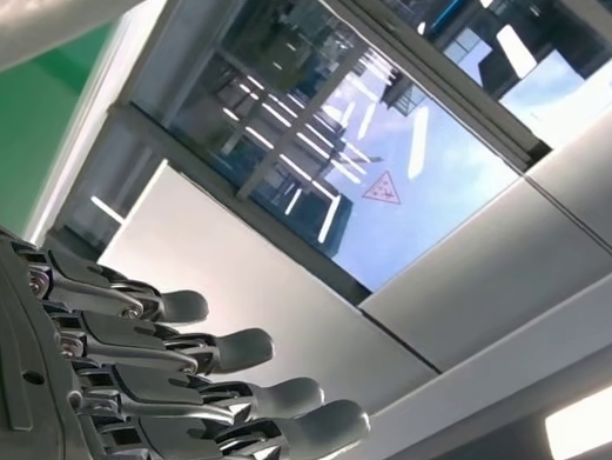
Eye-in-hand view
* **measured distance the spot at pixel (149, 122) to the spot at pixel (566, 314) (m):** 1.8
* **the spot at pixel (566, 314) depth from viewpoint (m):** 1.9
* **depth to the spot at pixel (599, 320) (m):** 1.9
* **depth at the spot at pixel (606, 304) (m):** 1.8
* **the spot at pixel (149, 122) distance to camera (m):** 2.1
* **true distance the spot at pixel (566, 320) to the spot at pixel (599, 320) (m):** 0.1
* **estimated depth of the spot at pixel (566, 320) (m):** 1.9
* **depth of the spot at pixel (519, 266) (m):** 1.9
